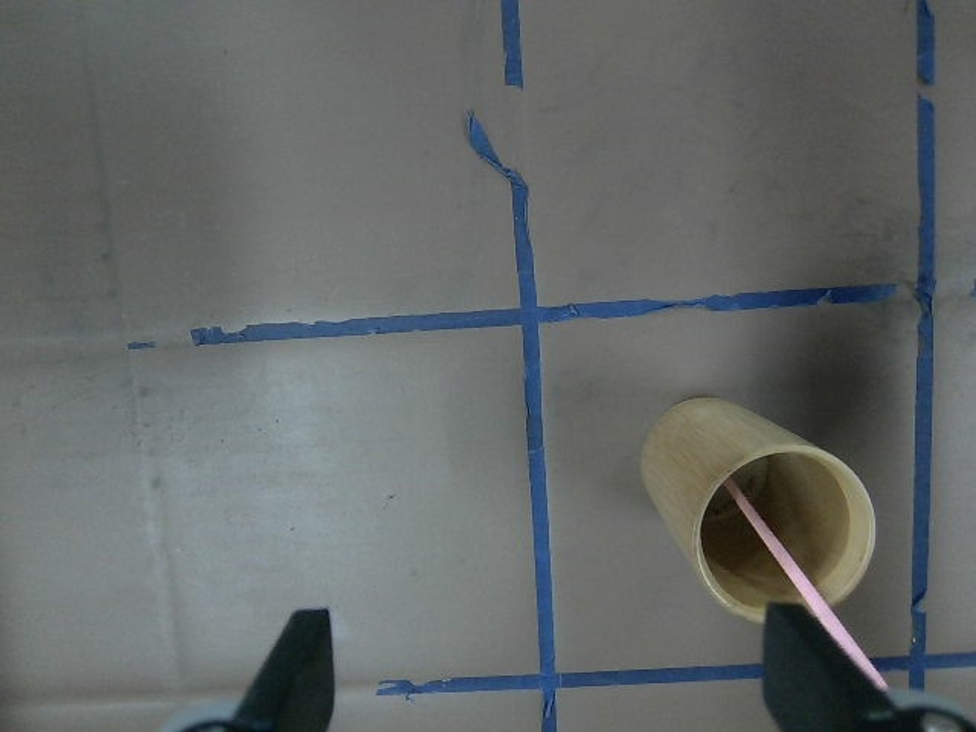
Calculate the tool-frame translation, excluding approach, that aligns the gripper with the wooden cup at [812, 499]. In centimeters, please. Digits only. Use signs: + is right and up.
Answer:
(+15.2, -2.9)
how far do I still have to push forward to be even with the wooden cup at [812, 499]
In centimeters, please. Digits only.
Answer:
20.1
